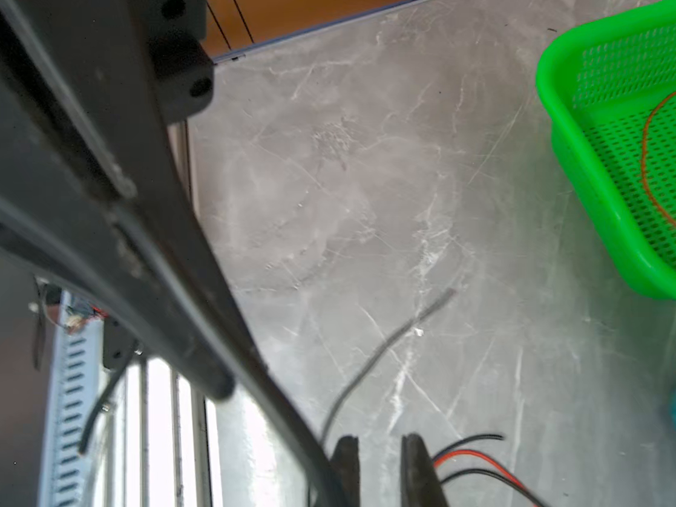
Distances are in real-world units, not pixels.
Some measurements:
| d(pixel (466, 287), pixel (422, 217)) | 84 mm |
| estimated 3D distance, pixel (477, 180) to pixel (66, 377) | 456 mm |
| pixel (66, 377) distance from viewpoint | 445 mm |
| depth at pixel (412, 97) | 485 mm |
| distance camera to pixel (592, 278) | 363 mm |
| pixel (509, 491) to pixel (592, 278) dist | 192 mm |
| pixel (477, 180) camera distance | 426 mm |
| pixel (466, 287) camera distance | 387 mm |
